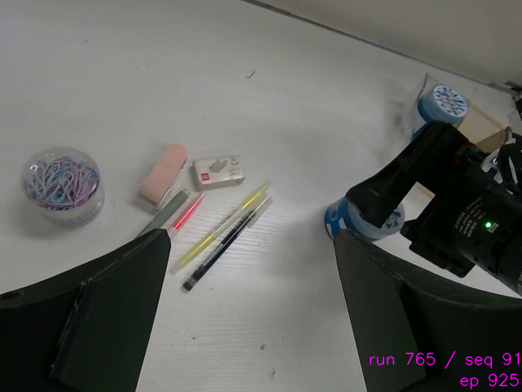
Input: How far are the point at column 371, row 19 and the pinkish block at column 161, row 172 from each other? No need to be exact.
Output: 48 centimetres.
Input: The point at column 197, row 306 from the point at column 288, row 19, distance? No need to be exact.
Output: 46 centimetres.
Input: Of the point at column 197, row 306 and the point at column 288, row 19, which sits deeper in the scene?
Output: The point at column 288, row 19.
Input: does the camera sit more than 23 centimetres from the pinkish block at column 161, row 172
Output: Yep.
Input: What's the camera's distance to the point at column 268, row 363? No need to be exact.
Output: 32 centimetres.
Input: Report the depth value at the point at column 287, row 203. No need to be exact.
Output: 39 centimetres.
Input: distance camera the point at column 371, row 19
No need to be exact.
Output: 56 centimetres.
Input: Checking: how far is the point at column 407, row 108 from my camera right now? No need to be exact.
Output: 50 centimetres.
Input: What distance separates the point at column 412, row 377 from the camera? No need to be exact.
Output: 8 centimetres.
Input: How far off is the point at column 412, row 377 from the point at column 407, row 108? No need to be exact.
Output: 50 centimetres.
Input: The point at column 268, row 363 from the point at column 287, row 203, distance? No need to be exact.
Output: 18 centimetres.
